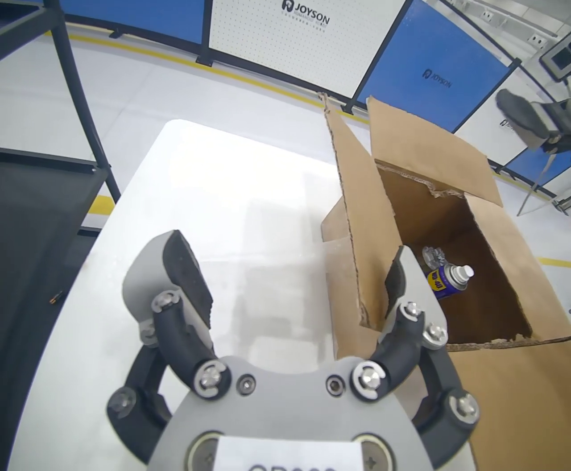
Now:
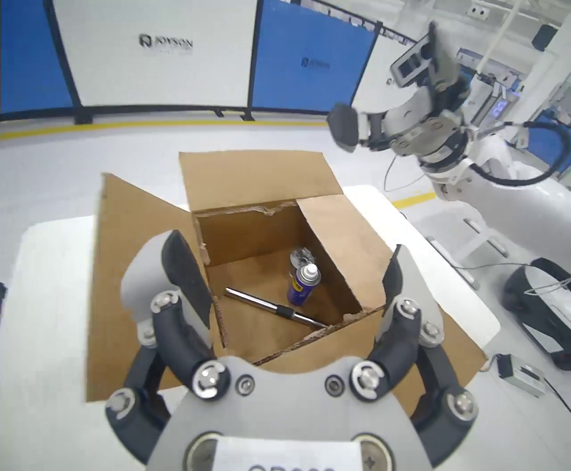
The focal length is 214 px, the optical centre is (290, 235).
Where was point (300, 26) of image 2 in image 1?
[437, 38]
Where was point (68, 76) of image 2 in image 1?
[207, 16]
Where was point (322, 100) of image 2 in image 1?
[428, 117]
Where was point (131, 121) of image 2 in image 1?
[243, 77]
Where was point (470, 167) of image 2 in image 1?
out of view
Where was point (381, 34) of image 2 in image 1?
[515, 72]
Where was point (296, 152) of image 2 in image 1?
[467, 145]
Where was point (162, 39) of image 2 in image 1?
[303, 8]
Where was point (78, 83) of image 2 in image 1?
[213, 25]
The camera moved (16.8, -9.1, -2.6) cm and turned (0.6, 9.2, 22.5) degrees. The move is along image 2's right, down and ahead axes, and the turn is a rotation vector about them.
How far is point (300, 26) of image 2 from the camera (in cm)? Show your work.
Same point in image 1: (437, 38)
Lens distortion: too large to triangulate
Depth by eye ≈ 189.3 cm
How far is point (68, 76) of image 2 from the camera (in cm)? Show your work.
Same point in image 1: (207, 16)
Lens distortion: too large to triangulate
Depth by eye ≈ 141.4 cm
